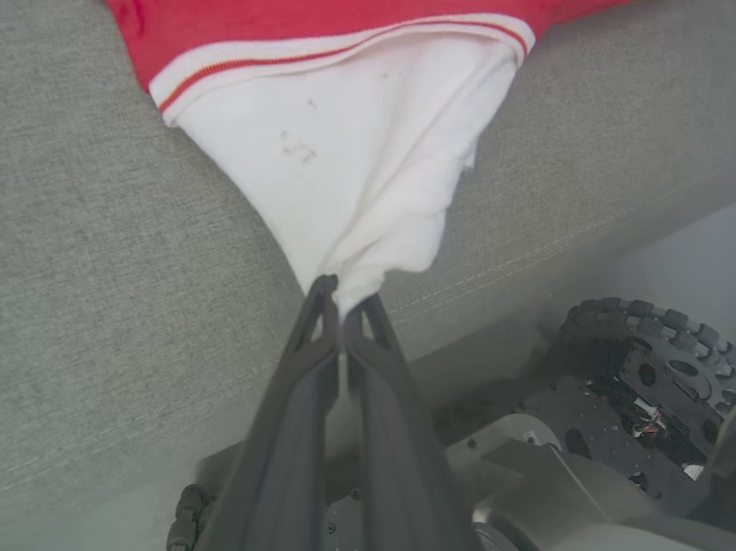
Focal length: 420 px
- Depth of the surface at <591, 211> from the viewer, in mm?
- 243 mm
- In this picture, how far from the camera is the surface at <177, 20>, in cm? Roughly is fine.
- 16 cm
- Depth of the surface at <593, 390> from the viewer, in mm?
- 507 mm
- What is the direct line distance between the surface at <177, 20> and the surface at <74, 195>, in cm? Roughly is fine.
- 8 cm
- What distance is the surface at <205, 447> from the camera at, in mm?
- 183 mm
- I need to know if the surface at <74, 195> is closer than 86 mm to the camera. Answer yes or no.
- no
